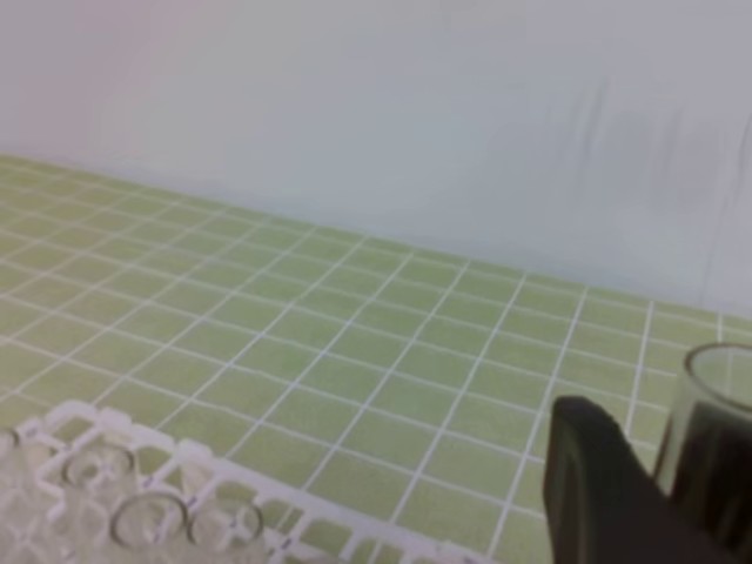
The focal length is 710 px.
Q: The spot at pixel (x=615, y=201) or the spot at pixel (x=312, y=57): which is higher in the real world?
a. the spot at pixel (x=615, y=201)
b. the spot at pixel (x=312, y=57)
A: b
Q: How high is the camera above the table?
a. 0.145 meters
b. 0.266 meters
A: b
